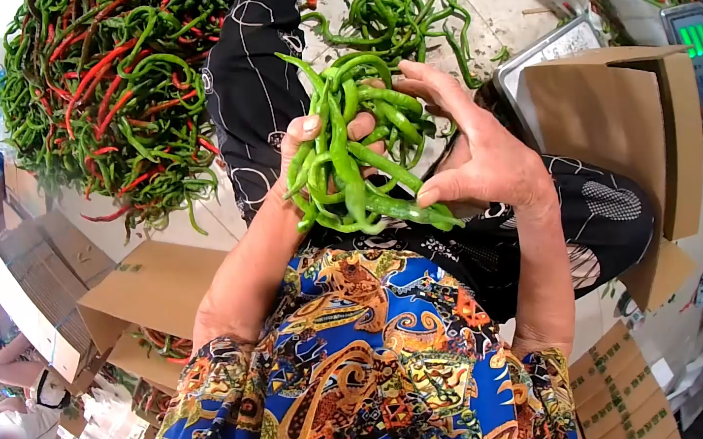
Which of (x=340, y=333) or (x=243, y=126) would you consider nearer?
(x=340, y=333)

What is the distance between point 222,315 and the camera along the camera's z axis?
1.042 feet

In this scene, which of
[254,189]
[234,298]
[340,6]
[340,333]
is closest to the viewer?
[340,333]

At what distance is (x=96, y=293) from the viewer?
1.780ft

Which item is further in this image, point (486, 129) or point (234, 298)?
point (234, 298)

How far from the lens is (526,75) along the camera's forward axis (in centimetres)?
44.4

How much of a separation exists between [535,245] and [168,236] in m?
0.850

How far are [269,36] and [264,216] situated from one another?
23.4 cm

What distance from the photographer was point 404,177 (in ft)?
0.749

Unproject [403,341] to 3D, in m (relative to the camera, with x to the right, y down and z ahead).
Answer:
(0.044, 0.098, 0.228)

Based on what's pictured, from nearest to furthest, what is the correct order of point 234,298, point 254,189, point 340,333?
point 340,333 < point 234,298 < point 254,189

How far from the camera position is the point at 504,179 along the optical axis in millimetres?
209

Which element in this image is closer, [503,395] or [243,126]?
[503,395]

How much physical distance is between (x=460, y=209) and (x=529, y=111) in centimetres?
27.8

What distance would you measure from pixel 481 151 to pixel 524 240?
0.113 metres

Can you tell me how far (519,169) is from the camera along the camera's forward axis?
0.685 feet

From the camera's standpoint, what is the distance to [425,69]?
0.227 meters

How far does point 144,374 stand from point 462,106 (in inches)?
34.83

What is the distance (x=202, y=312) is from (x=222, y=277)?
0.055m

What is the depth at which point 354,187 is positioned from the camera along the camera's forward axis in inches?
7.73

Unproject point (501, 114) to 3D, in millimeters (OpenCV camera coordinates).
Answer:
(331, -232, 575)

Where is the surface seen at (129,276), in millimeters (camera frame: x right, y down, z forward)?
(-550, 136, 595)

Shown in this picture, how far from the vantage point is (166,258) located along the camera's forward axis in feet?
2.134
